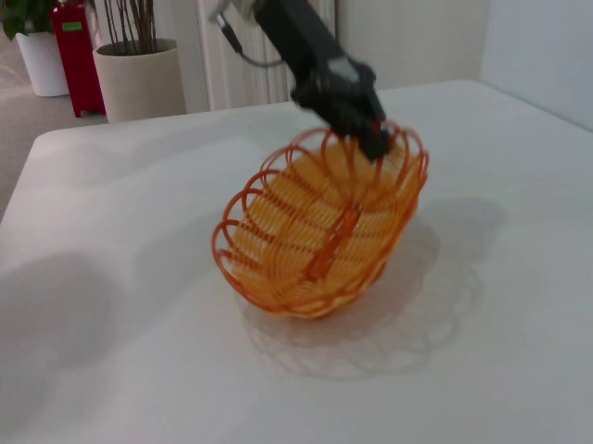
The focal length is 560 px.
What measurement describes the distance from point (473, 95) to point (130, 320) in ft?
1.806

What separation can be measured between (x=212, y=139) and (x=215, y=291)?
0.302 metres

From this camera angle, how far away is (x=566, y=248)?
404mm

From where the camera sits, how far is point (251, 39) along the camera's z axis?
155.7 centimetres

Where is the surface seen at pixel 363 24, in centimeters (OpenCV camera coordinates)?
(14.4, -46.9, 133.0)

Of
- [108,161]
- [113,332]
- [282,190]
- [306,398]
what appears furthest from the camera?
[108,161]

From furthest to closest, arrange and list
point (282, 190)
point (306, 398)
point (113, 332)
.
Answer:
1. point (282, 190)
2. point (113, 332)
3. point (306, 398)

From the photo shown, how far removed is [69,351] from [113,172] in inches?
10.76

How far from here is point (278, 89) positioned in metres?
1.677

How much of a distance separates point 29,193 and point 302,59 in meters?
0.308

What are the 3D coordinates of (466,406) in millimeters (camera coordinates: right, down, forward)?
(81, 91, 281)

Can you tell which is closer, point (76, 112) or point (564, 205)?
point (564, 205)

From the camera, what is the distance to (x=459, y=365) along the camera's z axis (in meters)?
0.306

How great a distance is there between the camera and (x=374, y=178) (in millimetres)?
404

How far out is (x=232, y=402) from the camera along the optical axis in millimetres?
291

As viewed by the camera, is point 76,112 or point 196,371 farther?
point 76,112

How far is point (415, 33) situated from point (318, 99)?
2.515 feet

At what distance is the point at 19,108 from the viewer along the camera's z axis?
315.4 cm

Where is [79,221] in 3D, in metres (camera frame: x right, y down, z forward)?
(-0.189, -0.001, 0.478)

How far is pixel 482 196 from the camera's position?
0.480 meters

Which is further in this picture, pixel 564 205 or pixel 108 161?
pixel 108 161

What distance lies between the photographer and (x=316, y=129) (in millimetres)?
647

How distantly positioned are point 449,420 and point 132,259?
0.839 feet
